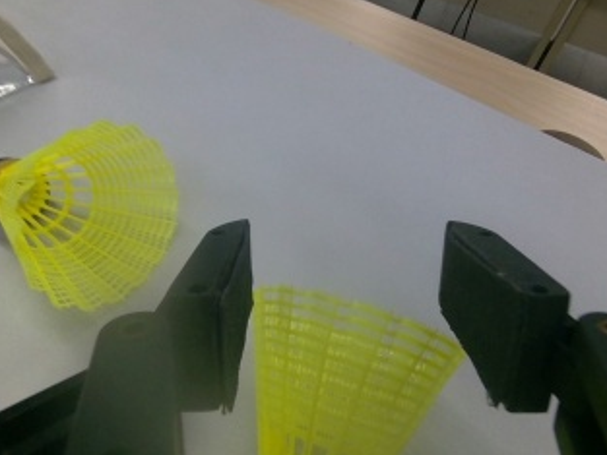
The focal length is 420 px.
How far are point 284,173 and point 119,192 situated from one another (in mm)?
75

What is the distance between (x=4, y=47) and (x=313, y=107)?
7.38 inches

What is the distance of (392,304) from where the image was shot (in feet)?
0.551

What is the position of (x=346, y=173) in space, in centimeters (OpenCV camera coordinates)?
(2.1, -2.7, 20.9)

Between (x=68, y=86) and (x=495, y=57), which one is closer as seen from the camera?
(x=68, y=86)

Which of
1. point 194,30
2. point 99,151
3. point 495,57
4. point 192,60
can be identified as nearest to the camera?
point 99,151

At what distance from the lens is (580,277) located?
180 millimetres

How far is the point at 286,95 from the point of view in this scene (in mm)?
242

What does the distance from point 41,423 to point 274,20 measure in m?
0.287

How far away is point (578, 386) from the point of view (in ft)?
0.217

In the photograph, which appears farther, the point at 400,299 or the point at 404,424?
the point at 400,299

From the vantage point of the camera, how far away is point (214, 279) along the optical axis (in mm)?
78

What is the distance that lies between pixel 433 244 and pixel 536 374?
0.115m

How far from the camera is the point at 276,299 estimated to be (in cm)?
9.7

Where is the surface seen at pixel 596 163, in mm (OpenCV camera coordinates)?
(159, -35, 225)

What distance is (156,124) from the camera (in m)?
0.221

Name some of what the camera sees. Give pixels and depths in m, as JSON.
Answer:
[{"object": "yellow shuttlecock", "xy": [340, 380], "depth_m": 0.106}]

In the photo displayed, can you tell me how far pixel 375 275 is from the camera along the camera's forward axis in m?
0.175
